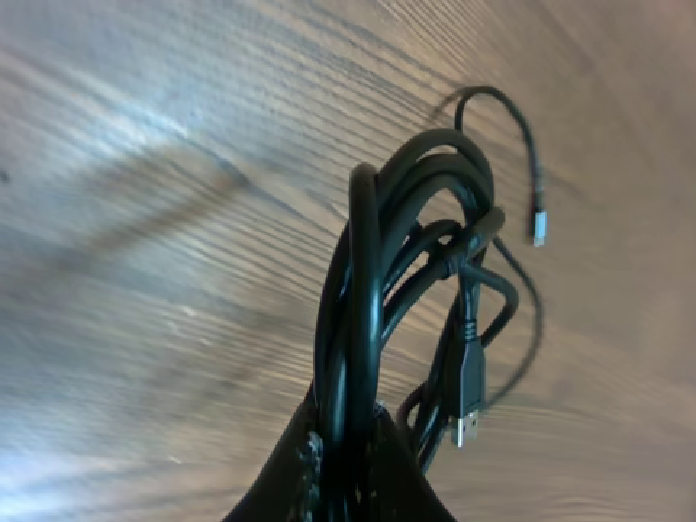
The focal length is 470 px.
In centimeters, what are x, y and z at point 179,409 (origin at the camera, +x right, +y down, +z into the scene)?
(-8.8, 7.8, 24.6)

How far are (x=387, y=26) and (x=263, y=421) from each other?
0.806 feet

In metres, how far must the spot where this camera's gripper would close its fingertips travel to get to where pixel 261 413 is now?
0.194

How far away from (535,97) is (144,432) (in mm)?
356

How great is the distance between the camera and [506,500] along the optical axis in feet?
1.430

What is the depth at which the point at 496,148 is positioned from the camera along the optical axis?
1.154 feet

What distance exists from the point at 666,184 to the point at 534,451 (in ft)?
1.080

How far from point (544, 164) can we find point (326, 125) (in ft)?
0.695

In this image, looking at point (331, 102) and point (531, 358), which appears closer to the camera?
point (331, 102)

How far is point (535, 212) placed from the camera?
0.391 metres

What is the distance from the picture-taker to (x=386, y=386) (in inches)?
12.89

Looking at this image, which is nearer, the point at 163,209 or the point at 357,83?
the point at 163,209

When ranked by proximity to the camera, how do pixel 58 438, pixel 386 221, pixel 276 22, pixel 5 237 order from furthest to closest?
pixel 276 22 > pixel 58 438 > pixel 5 237 > pixel 386 221

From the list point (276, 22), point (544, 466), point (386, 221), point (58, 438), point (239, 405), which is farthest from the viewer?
point (544, 466)

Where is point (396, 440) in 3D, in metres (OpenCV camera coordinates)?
(0.008, 0.029, 0.075)

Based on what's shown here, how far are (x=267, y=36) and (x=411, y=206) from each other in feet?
0.597

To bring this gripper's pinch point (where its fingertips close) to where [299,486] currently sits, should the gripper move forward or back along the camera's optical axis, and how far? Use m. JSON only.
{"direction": "back", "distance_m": 0.032}

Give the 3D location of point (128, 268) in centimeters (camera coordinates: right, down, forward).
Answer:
(-10.3, 0.4, 22.2)

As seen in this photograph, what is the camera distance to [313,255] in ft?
0.911

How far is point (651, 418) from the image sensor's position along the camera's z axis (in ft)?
1.954

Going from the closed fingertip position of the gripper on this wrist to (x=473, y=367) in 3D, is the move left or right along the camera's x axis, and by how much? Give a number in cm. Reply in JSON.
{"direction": "right", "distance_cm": 4.6}

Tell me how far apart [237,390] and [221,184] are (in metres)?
0.114

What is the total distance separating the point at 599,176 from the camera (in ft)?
1.437

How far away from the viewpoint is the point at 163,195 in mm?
225

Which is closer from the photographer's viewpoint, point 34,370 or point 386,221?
point 386,221

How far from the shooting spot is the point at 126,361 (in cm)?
22.8

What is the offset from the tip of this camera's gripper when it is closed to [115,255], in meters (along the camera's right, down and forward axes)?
(-0.107, -0.036, 0.122)
